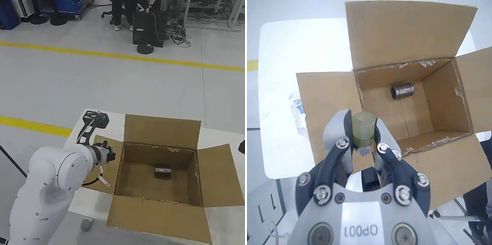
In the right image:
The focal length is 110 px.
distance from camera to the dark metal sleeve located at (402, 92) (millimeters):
392
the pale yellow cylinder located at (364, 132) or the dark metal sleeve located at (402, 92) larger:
dark metal sleeve
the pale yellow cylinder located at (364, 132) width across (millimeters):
22
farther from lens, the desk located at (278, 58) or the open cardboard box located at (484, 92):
desk
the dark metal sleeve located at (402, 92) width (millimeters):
51
